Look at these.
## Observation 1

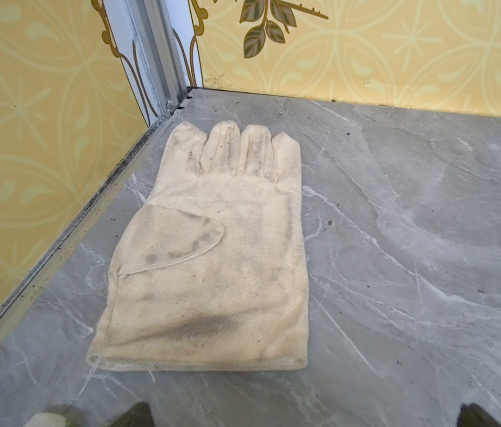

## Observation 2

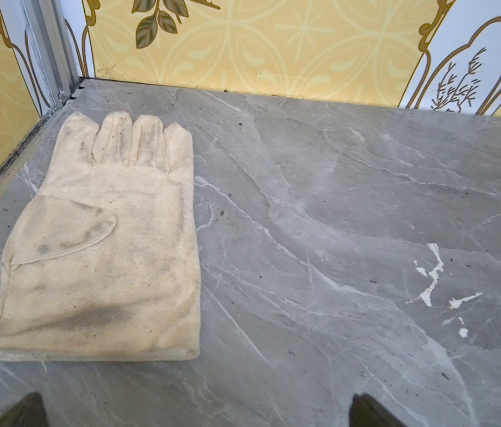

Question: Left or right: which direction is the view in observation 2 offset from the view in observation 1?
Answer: right

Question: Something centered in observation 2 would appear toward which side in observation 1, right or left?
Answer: right

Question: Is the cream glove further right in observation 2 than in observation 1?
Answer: no

